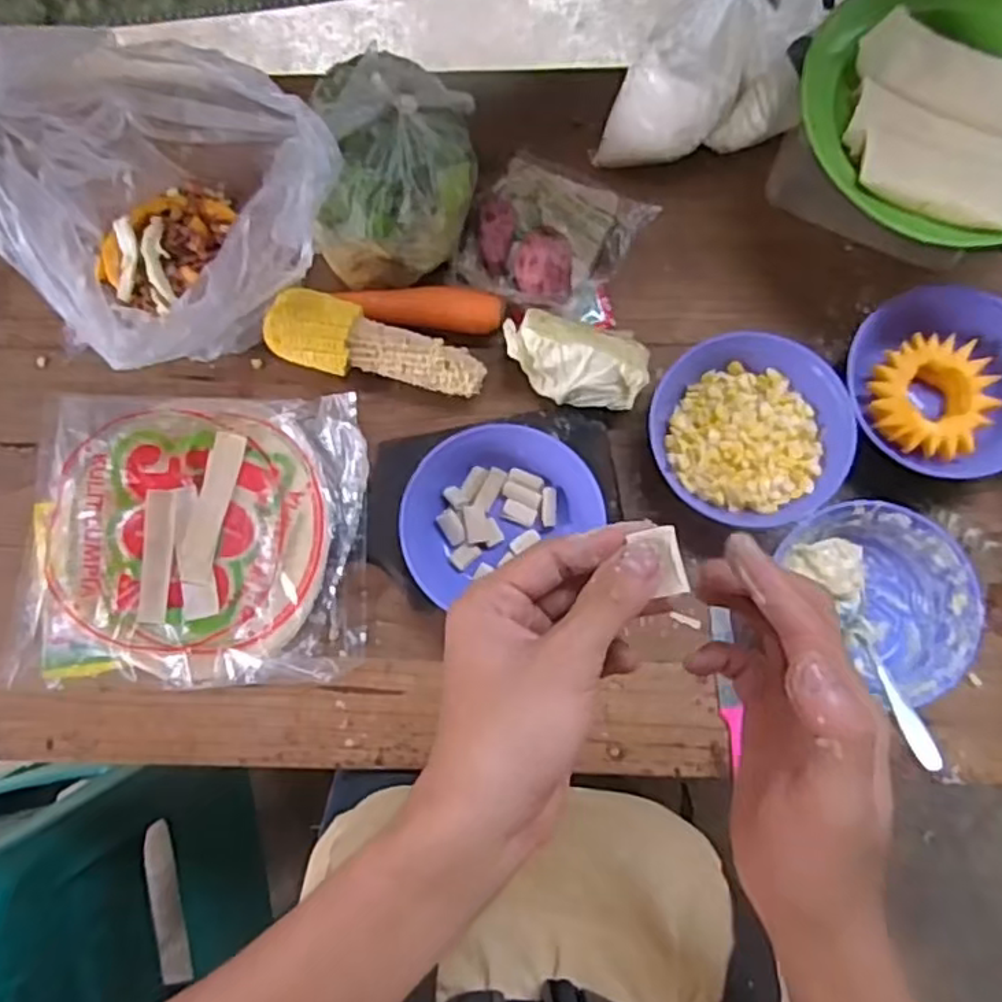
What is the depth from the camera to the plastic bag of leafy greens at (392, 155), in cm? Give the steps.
Edges: (383, 51), (383, 289)
Real span across the line of sight ≈ 18.3 cm
Apparent span = 289 - 51 = 238 px
Focal length ≈ 790 px
Depth = focal length × real span / apparent span = 790 × 18.3 / 238 = 60.7 cm
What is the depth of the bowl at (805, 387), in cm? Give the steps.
Edges: (647, 431), (859, 431)
Real span across the line of sight ≈ 16.2 cm
Apparent span = 859 - 647 = 212 px
Depth = focal length × real span / apparent span = 790 × 16.2 / 212 = 60.4 cm
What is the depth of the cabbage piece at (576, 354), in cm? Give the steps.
Edges: (503, 337), (650, 379)
Real span across the line of sight ≈ 11.7 cm
Apparent span = √((650 - 503)² + (379 - 337)²) = 153 px
Depth = focal length × real span / apparent span = 790 × 11.7 / 153 = 60.4 cm
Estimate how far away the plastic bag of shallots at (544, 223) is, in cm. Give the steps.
Edges: (474, 203), (622, 260)
Real span across the line of sight ≈ 12.8 cm
Apparent span = √((622 - 474)² + (260 - 203)²) = 159 px
Depth = focal length × real span / apparent span = 790 × 12.8 / 159 = 63.6 cm
